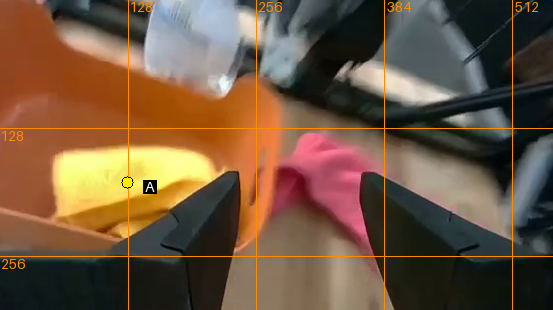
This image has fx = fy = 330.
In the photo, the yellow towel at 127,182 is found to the left of the gripper.
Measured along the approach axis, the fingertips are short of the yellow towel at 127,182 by 0.13 meters.
